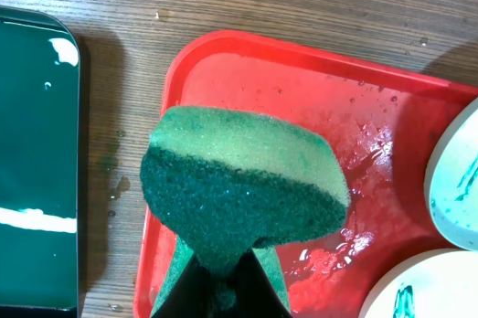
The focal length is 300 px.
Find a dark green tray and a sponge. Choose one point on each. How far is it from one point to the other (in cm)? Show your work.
Dark green tray: at (6, 58), depth ≈ 21.5 cm
Sponge: at (244, 185), depth ≈ 6.7 cm
Difference across the image ≈ 18.2 cm
Depth difference = 21.5 − 6.7 = 14.8 cm
Distance = √(difference across the image² + depth difference²) = √(18.2² + 14.8²) = 23.5 cm
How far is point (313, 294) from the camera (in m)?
0.310
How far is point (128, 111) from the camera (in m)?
0.238
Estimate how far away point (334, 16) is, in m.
0.228
